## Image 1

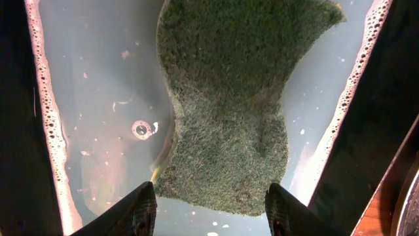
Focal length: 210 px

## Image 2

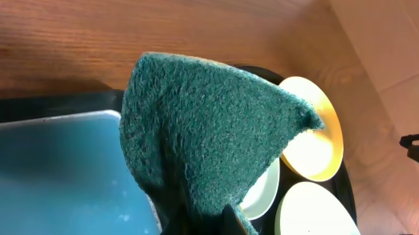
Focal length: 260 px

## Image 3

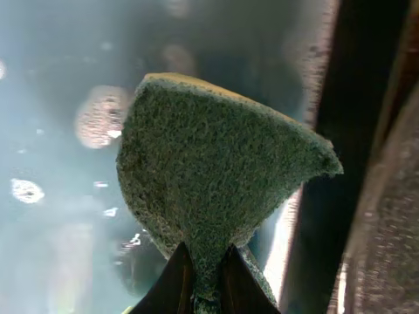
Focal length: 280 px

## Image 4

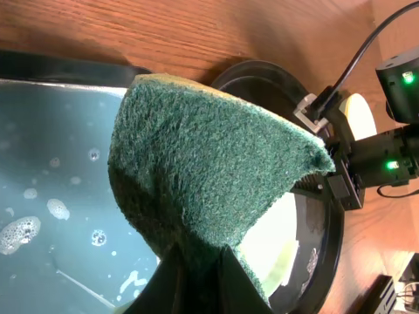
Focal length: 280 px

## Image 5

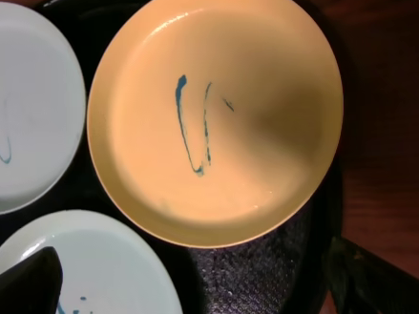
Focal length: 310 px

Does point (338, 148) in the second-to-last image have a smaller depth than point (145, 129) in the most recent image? no
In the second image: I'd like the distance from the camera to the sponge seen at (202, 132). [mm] approximately 90 mm
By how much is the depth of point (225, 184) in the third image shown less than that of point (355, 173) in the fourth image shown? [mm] 231 mm
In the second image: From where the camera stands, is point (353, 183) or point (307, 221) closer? point (307, 221)
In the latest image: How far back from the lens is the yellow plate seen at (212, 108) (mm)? approximately 229 mm
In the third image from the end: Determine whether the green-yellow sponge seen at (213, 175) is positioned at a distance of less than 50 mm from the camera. no
